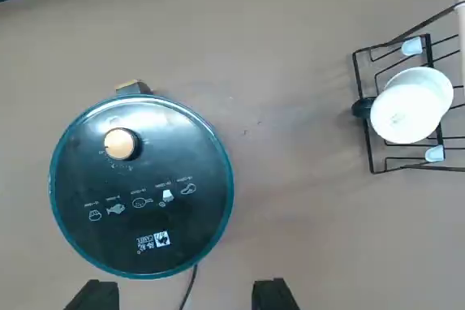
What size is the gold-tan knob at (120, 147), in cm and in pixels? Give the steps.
Physical span ≈ 3.2 cm
Opposite edges: (120, 128), (120, 159)
Span in the image = 159 - 128 = 31 px
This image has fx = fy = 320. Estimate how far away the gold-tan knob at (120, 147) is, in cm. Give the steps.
Distance = focal length * physical span / span in the image = 320 * 3.2 / 31 = 33.0 cm
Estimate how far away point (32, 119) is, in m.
0.609
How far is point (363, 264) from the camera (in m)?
0.616
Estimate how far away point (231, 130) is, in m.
0.594
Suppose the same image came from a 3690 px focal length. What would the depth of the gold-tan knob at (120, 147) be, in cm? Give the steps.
Distance = focal length * physical span / span in the image = 3690 * 3.2 / 31 = 380.9 cm
